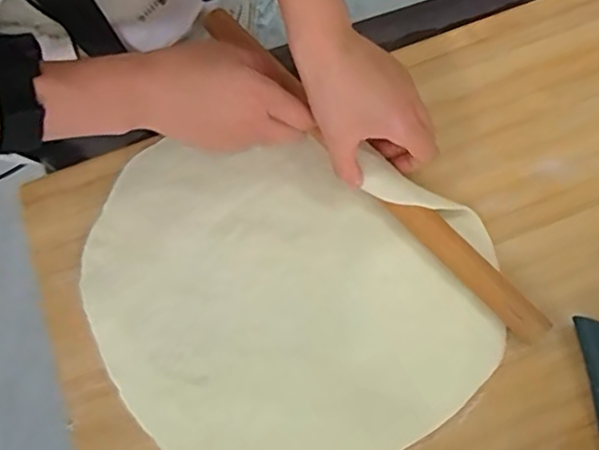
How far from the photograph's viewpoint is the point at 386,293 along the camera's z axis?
488 mm

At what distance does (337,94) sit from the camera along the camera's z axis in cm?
42.7

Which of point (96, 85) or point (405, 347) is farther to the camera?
point (405, 347)

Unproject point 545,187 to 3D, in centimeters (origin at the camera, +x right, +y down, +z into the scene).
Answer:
(20.7, -3.1, 48.5)

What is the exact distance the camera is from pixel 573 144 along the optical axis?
1.590ft

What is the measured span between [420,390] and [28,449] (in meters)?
1.35

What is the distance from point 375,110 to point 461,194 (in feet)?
0.38

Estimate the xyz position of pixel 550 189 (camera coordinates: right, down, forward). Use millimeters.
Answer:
(211, -29, 484)

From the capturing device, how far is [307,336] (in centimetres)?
49.0

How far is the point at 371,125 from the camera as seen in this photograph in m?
0.43

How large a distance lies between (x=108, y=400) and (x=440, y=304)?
280 mm

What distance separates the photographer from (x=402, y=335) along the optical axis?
479 millimetres

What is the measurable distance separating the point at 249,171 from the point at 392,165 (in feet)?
0.41

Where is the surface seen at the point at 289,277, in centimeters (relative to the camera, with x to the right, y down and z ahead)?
(-0.7, 4.2, 50.5)

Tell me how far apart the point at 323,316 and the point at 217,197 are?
0.14m

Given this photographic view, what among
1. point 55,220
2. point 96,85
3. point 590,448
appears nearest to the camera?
point 96,85

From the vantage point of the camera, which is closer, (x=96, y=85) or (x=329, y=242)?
(x=96, y=85)

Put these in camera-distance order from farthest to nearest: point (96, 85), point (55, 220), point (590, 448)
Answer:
point (55, 220) > point (590, 448) > point (96, 85)

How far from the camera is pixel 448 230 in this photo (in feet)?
1.56

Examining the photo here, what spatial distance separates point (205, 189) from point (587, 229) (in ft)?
1.07

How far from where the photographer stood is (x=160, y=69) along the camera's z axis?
0.42m

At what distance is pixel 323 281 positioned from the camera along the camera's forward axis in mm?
497
